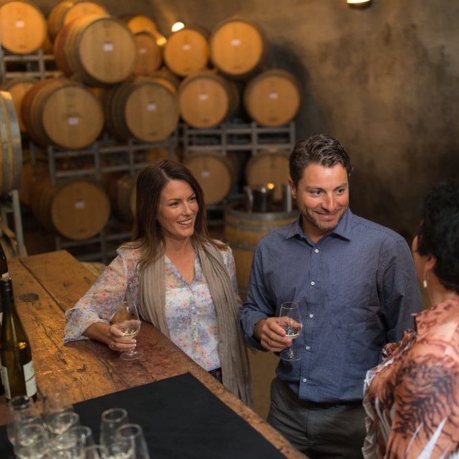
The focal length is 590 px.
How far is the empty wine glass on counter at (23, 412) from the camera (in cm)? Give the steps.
Opposite edges: (14, 397), (13, 446)
Physical span ≈ 12.3 cm
Apparent span = sqrt((14 - 13)^2 + (446 - 397)^2) = 49 px
Distance from the camera = focal length * physical span / apparent span = 590 * 12.3 / 49 = 148.1 cm
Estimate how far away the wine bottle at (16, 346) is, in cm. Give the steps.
Opposite edges: (4, 279), (21, 395)
Physical span ≈ 38.4 cm
Apparent span = sqrt((21 - 4)^2 + (395 - 279)^2) = 117 px
Distance from the camera = focal length * physical span / apparent span = 590 * 38.4 / 117 = 193.6 cm
